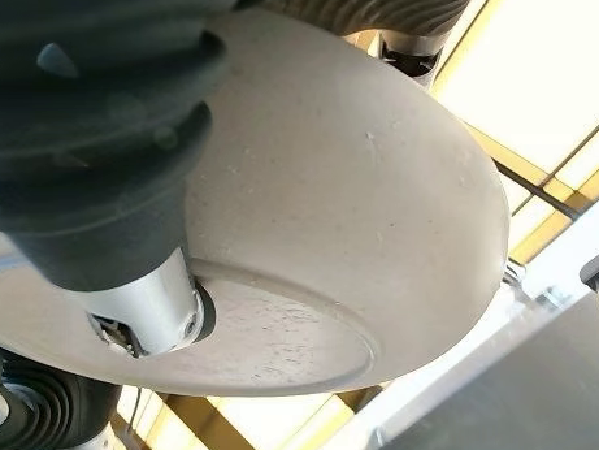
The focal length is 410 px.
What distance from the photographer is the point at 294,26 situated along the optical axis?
0.084m

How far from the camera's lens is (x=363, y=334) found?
138 millimetres

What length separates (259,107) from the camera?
0.093m

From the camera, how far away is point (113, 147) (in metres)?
0.061

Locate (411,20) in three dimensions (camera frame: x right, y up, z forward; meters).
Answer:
(0.025, 0.046, 0.098)

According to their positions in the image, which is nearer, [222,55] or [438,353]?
[222,55]

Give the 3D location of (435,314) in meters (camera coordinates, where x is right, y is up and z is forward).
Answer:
(0.047, -0.031, 0.145)

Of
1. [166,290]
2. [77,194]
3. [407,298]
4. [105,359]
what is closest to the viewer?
[77,194]

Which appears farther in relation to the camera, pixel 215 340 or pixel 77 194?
pixel 215 340

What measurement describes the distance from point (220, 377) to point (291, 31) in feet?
0.541

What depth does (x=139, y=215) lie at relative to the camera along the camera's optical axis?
72 millimetres

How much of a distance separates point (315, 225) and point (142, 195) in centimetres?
5.4

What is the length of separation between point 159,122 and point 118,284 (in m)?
0.039

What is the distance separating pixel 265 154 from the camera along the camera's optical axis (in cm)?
10.2

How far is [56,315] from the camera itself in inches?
6.08

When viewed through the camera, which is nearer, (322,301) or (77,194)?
(77,194)

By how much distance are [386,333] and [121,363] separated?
12.7 centimetres

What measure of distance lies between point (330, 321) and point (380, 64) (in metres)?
0.084

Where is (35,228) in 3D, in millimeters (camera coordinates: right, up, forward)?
(-43, 0, 64)

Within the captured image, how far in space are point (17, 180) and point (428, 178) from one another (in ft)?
0.312

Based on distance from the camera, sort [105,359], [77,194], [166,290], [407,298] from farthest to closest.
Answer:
[105,359]
[407,298]
[166,290]
[77,194]

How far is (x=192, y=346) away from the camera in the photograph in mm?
173

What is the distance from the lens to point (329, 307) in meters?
0.124
